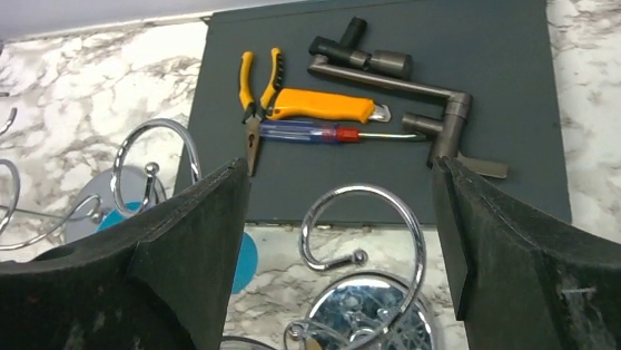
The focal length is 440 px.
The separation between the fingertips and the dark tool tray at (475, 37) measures thirty-nine centimetres.
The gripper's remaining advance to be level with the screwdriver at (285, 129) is twenty-two centimetres.
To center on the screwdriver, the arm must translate left.
